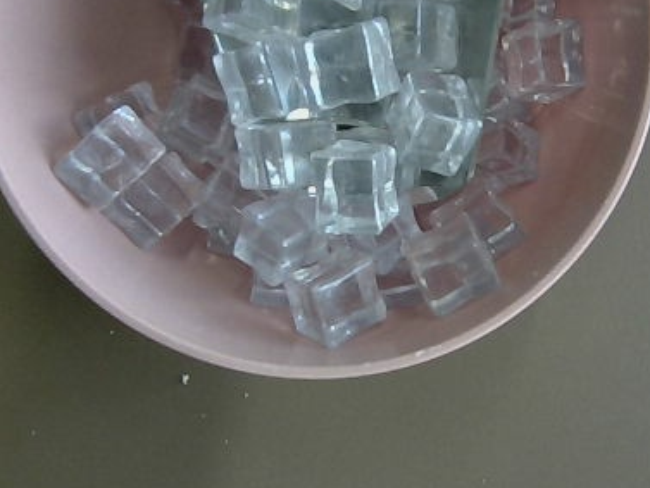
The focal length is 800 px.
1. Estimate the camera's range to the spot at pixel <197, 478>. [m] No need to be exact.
0.33 meters.
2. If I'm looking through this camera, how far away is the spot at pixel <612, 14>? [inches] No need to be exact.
10 inches.
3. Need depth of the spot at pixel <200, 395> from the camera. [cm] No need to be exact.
33 centimeters.
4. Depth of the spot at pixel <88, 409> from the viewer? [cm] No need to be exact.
34 centimeters.
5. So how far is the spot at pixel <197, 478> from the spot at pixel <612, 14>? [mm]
238 millimeters.
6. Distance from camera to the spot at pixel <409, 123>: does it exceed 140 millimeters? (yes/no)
Yes.
